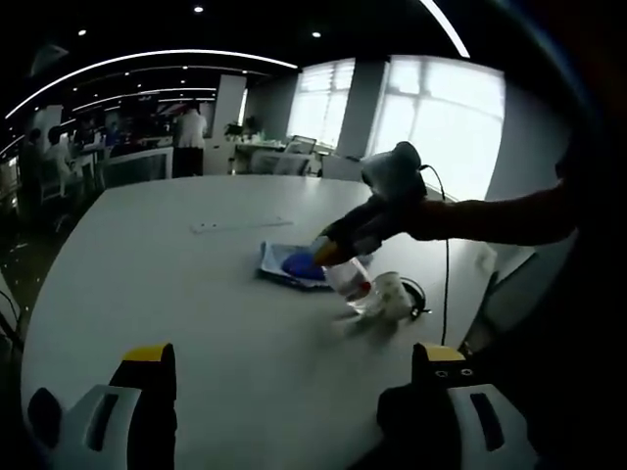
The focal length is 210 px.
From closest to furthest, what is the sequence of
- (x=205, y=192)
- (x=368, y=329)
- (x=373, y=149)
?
(x=368, y=329), (x=205, y=192), (x=373, y=149)

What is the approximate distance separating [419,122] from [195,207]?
2.54 metres

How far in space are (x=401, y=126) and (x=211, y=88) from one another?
4430 millimetres

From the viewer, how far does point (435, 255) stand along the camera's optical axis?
26.21 inches

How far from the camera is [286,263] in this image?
1.481 ft

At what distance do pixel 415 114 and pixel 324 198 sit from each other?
217.8 centimetres

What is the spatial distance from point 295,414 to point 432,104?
9.139ft

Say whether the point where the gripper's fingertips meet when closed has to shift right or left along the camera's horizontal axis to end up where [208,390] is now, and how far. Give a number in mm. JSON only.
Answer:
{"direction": "left", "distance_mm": 125}

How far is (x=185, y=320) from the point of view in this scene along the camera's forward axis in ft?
0.93

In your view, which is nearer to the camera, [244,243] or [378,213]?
[378,213]

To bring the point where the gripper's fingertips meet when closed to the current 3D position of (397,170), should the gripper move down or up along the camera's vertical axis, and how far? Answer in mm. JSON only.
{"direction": "up", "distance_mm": 144}

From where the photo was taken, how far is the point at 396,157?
0.22 m

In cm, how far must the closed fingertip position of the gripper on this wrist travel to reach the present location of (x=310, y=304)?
24.5

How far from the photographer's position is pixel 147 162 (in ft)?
2.55

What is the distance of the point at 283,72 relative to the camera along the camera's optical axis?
3.60 meters

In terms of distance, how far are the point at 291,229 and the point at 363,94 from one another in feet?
9.59

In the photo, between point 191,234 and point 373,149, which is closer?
point 191,234

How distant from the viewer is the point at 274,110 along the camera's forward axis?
4.16m

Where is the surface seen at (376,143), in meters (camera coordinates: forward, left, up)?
(2.514, -0.994, 1.452)

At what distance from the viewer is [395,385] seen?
0.24m

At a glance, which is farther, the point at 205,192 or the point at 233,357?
the point at 205,192

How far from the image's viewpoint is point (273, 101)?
4.11 meters

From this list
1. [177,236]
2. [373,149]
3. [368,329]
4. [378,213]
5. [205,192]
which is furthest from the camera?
[373,149]

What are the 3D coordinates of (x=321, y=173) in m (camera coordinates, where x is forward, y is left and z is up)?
(1.480, -0.122, 0.551)

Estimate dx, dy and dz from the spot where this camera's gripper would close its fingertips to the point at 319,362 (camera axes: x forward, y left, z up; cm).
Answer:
(14.5, -2.4, -11.7)

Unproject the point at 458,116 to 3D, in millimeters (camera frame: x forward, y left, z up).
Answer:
(1417, -1648, 1412)

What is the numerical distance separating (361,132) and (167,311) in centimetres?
307.5
